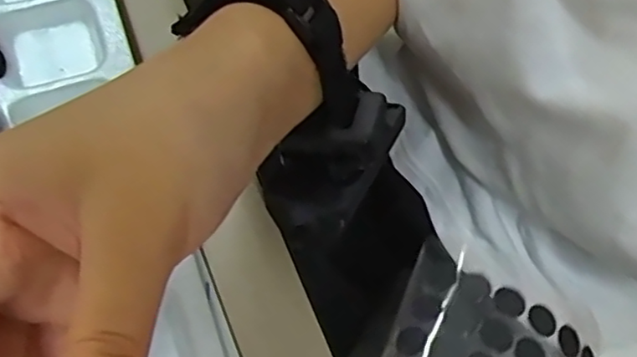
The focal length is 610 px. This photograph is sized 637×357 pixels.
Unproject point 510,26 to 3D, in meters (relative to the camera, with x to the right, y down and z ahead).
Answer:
(0.064, -0.051, 0.205)

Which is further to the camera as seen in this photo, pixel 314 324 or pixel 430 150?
pixel 430 150

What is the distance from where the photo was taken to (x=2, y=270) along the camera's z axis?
0.129m

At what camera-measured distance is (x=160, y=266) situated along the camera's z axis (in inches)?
5.15

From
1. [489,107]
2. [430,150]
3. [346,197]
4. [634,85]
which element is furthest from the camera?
[430,150]

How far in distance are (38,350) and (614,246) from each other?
7.73 inches

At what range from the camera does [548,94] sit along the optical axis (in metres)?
0.207

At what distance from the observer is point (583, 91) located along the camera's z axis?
0.196 meters

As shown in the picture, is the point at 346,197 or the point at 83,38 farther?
the point at 83,38

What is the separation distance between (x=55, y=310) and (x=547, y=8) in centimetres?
16.6

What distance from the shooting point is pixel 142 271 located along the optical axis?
12.7 cm

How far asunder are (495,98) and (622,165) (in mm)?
58

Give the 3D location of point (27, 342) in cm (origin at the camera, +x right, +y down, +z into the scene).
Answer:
(-7.5, 4.2, 15.8)

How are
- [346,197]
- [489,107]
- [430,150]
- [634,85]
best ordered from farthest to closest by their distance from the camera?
[430,150]
[489,107]
[346,197]
[634,85]

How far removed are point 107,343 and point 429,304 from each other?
10.5 cm

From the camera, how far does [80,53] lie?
0.847 feet

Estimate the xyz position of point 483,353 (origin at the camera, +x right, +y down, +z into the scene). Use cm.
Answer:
(4.8, 5.1, 18.0)

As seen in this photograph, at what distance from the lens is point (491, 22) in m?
0.212

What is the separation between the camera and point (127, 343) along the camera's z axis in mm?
123

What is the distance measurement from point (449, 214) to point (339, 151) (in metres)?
0.132

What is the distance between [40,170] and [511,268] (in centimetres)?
23.8

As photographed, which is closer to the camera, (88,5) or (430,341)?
(430,341)

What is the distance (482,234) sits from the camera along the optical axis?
0.314 meters
